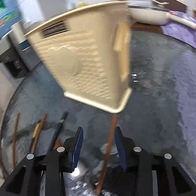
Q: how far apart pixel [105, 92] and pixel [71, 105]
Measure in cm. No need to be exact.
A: roughly 9 cm
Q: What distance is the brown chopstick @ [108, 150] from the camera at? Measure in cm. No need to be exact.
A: roughly 14 cm
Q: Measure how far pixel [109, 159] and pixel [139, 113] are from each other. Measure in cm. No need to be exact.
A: roughly 9 cm
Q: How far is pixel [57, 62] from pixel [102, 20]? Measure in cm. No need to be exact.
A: roughly 9 cm
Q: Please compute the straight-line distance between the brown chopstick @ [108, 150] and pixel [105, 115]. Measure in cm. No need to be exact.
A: roughly 6 cm
